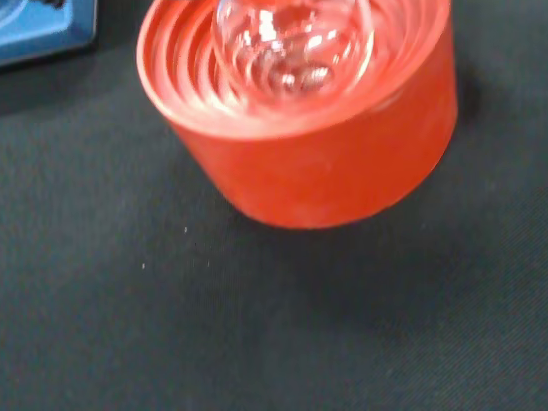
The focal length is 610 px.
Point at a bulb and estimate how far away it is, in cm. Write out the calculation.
Location: (292, 30)
Edge pixels: (214, 15), (370, 15)
Size in pixels = 370 - 214 = 156 px
Actual size ~ 4.6 cm
Distance = focal length * actual size / size in pixels = 610 * 4.6 / 156 = 18.0 cm
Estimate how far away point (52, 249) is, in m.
0.21
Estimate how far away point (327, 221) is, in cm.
19.1
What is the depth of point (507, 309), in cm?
16.7
